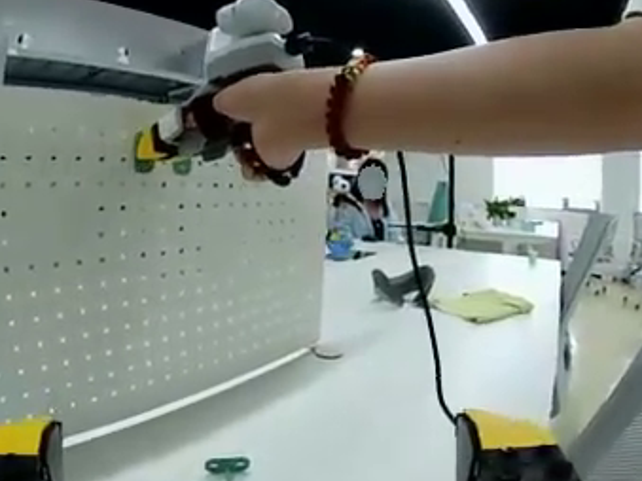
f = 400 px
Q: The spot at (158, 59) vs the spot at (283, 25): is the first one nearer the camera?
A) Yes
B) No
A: B
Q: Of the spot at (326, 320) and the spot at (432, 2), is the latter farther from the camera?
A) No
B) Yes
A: B
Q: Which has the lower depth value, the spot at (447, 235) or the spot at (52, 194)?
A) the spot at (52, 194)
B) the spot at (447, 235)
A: A
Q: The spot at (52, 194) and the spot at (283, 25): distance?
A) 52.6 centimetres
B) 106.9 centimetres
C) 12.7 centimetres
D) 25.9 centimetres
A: D
